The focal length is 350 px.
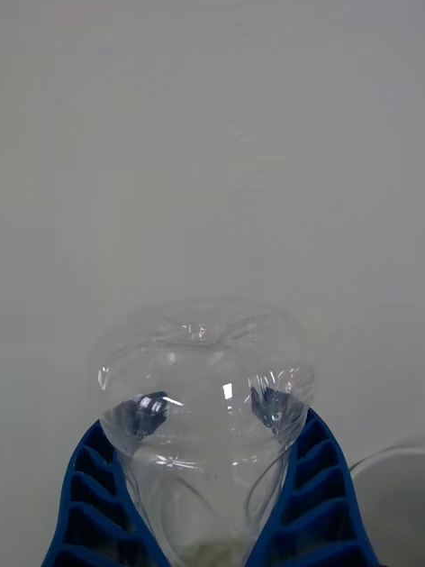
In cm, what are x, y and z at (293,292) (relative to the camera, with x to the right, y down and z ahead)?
(5.7, 0.6, 25.0)

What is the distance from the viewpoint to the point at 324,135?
23.8cm

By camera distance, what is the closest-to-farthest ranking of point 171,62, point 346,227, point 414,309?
point 171,62 < point 346,227 < point 414,309

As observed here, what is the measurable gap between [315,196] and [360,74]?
8.8 centimetres

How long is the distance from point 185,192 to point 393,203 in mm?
157

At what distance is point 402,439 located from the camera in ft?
1.106

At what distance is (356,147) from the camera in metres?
0.244

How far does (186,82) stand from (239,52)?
39mm

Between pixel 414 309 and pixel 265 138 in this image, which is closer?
pixel 265 138

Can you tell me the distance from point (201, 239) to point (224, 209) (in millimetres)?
25

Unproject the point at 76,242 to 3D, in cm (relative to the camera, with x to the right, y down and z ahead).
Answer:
(-8.2, -2.4, 21.3)

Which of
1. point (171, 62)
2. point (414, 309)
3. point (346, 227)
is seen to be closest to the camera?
point (171, 62)

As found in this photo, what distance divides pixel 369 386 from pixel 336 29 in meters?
0.267

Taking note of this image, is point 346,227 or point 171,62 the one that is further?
point 346,227

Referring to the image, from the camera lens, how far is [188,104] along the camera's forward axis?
218mm

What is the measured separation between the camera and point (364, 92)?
241 millimetres

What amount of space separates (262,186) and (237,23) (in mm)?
99

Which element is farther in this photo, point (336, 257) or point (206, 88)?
point (336, 257)

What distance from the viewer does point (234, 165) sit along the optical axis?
0.748 feet

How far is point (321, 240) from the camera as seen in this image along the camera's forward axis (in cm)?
24.7

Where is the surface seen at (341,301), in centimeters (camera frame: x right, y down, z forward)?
(9.6, 1.3, 26.3)

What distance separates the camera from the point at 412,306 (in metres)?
0.293

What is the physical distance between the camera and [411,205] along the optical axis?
0.270 metres
